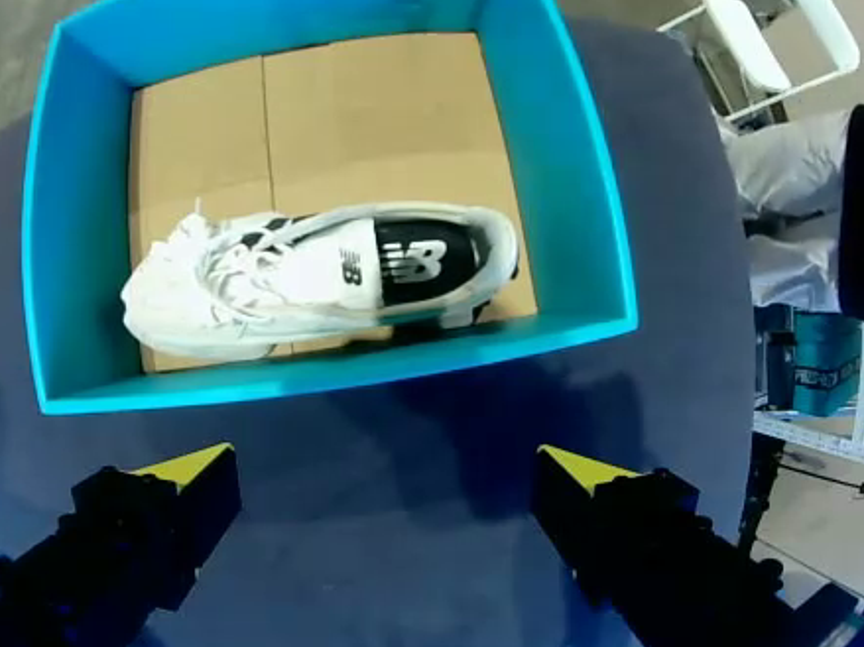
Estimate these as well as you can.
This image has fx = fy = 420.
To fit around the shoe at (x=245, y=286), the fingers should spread 72 millimeters.
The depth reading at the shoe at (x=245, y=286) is 246 millimeters.
